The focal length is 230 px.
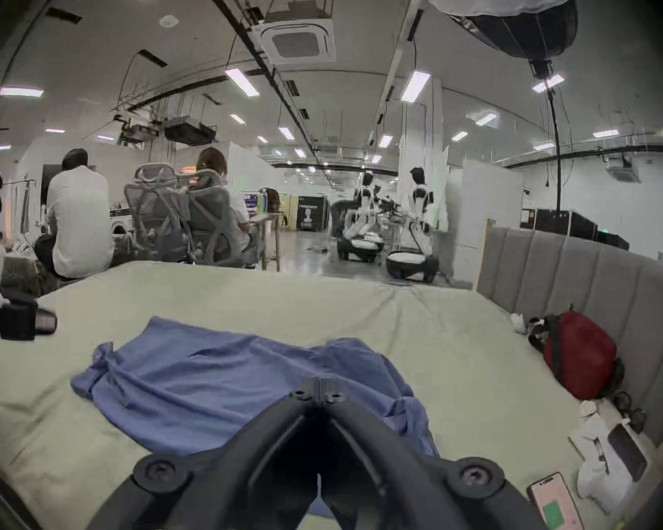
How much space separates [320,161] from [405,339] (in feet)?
26.34

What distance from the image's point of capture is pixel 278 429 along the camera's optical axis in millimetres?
64

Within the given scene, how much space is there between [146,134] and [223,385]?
828.7 cm

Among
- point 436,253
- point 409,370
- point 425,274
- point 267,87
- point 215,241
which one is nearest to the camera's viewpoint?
point 409,370

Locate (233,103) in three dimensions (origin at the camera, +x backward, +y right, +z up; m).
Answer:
(-5.592, -2.989, 5.149)

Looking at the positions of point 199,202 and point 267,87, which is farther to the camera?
point 267,87

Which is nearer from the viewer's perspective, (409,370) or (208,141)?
(409,370)

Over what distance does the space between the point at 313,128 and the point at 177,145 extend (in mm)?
4706

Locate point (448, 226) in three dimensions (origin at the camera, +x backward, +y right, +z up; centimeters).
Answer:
(-319.8, 180.1, 60.6)

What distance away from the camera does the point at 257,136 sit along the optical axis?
275.46 inches

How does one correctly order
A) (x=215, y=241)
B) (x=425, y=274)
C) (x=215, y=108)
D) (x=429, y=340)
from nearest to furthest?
(x=429, y=340) → (x=215, y=241) → (x=425, y=274) → (x=215, y=108)

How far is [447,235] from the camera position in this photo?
3205 millimetres

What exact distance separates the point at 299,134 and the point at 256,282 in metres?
7.79

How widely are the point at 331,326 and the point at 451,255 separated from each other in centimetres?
298.9

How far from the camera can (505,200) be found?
2.51m

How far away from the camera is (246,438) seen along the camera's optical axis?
2.24 inches

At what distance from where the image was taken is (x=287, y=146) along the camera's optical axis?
24.109ft

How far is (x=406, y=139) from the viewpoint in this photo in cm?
529.5

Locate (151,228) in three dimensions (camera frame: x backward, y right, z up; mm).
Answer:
(-1413, -1412, 310)

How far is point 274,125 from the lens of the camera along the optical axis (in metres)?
6.67

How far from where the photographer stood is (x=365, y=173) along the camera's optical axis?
375.7 cm

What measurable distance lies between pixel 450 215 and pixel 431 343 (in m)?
3.20

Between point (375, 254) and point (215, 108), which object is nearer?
point (375, 254)
